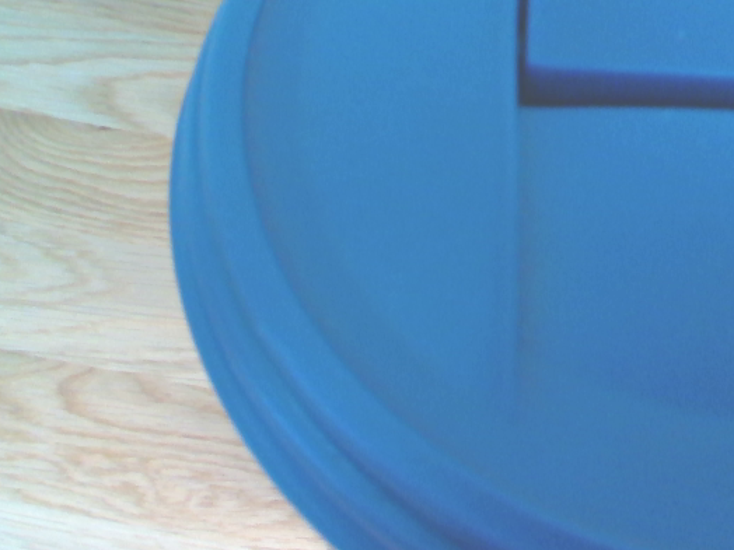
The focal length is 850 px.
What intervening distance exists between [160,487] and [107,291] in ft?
0.26

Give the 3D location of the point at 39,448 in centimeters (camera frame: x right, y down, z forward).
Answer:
(-11.4, 6.1, 30.3)

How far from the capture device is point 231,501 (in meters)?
0.30

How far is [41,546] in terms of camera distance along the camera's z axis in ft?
0.95

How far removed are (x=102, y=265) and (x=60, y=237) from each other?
0.85 inches

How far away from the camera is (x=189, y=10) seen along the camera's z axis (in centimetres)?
38.5

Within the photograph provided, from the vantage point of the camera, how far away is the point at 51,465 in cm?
30.1

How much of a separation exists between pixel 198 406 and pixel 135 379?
0.084ft

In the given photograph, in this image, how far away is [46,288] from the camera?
1.077 feet

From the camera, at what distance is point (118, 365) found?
31.6cm

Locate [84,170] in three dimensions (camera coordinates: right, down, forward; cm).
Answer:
(-11.5, -4.3, 35.1)

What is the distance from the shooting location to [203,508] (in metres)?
0.29

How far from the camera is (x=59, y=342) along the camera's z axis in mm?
320

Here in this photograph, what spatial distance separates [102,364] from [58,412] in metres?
0.02
